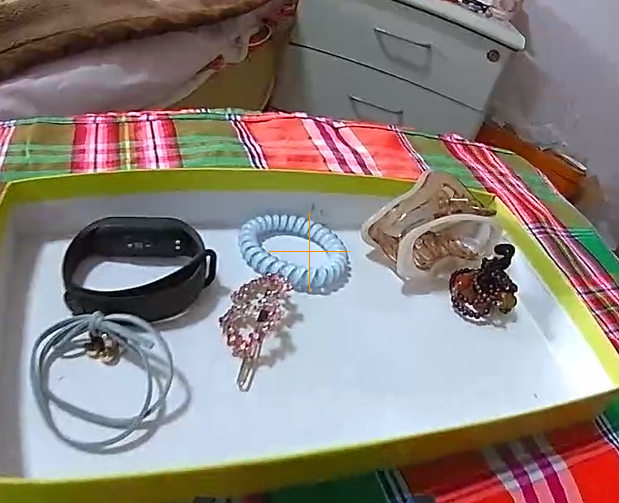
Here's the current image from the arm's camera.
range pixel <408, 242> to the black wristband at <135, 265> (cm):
12.8
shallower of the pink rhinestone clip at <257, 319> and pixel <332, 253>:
pink rhinestone clip at <257, 319>
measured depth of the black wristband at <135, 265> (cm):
22.2
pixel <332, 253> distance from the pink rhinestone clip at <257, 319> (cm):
6.2
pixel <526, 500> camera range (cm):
17.6
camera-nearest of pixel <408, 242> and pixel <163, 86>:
pixel <408, 242>
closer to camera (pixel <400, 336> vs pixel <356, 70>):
pixel <400, 336>
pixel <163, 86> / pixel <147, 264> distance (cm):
45.0
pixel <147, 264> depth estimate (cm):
22.4
